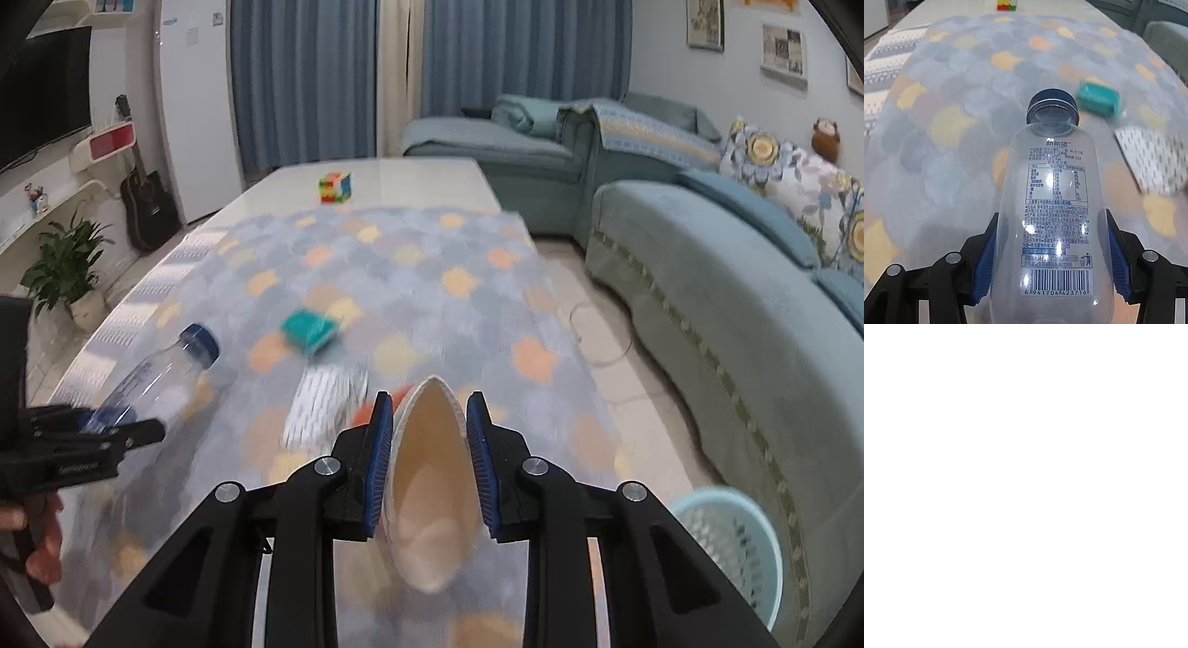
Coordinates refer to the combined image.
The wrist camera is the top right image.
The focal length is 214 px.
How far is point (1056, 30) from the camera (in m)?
0.40
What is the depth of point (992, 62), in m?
0.28
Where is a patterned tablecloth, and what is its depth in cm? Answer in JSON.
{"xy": [949, 80], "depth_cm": 24.8}
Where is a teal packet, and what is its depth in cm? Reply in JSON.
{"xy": [1098, 99], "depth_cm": 24.1}
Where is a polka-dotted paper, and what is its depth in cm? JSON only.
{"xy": [1153, 159], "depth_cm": 23.4}
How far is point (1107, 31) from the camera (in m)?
0.47
